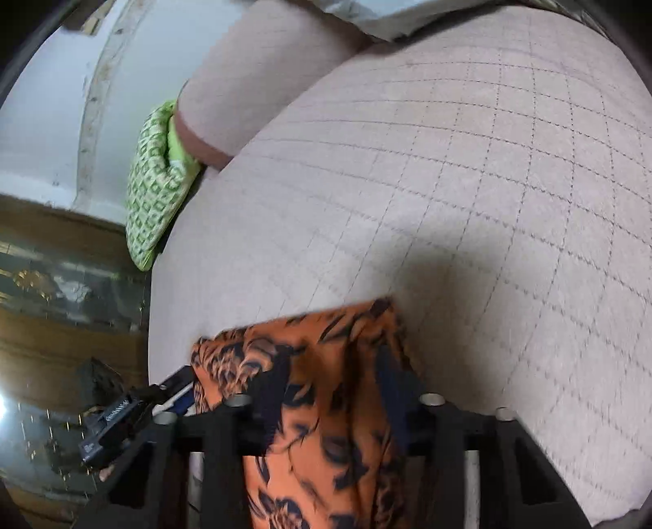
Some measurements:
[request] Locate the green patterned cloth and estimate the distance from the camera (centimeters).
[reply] <157, 183>, 48.9 cm
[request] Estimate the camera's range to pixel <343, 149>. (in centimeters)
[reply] 24.0 cm.
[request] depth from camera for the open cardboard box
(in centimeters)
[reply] I can't spot any open cardboard box.
